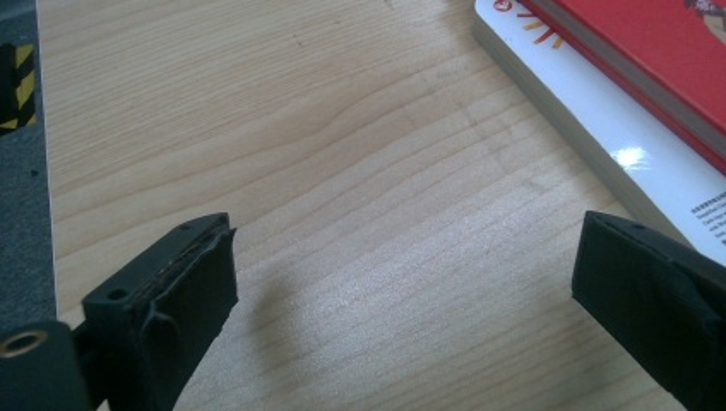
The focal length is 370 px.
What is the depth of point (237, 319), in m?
0.111
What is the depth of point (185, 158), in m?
0.136
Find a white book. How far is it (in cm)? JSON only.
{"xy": [668, 187], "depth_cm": 10.3}
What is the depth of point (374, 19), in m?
0.157
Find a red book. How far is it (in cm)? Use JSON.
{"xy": [654, 41], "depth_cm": 11.1}
